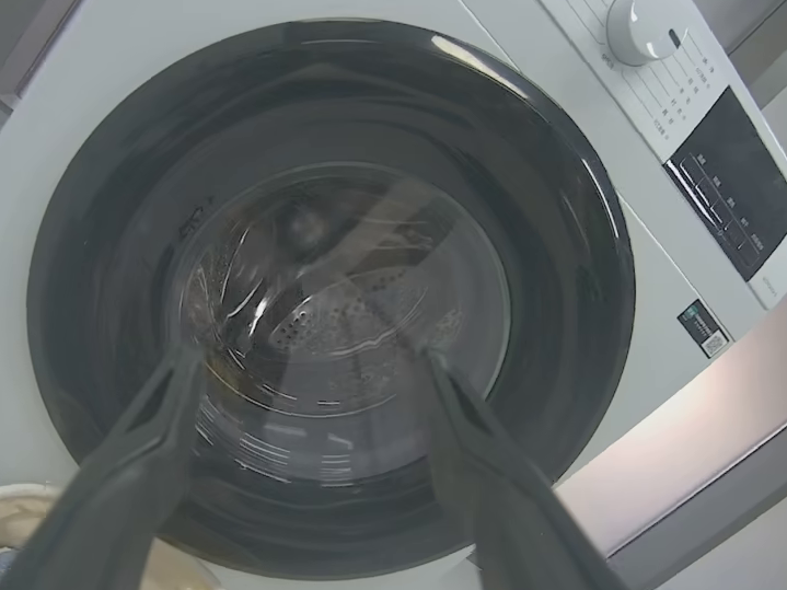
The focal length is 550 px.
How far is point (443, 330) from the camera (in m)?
0.497
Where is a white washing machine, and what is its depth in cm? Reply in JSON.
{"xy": [382, 139], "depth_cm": 38.9}
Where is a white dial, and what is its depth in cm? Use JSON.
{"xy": [649, 13], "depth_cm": 36.9}
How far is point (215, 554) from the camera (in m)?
0.519
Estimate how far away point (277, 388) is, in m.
0.543
